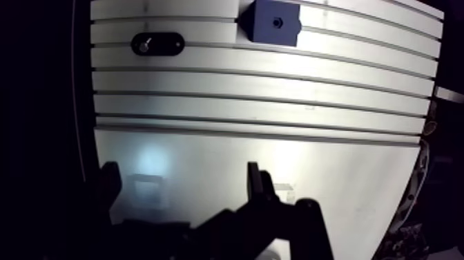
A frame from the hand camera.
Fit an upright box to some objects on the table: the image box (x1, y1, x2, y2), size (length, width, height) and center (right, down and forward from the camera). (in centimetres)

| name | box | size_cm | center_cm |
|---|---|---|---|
| black oval plate | [130, 32, 185, 56] | [10.2, 4.3, 2.0] | [-14.0, -16.3, 46.9] |

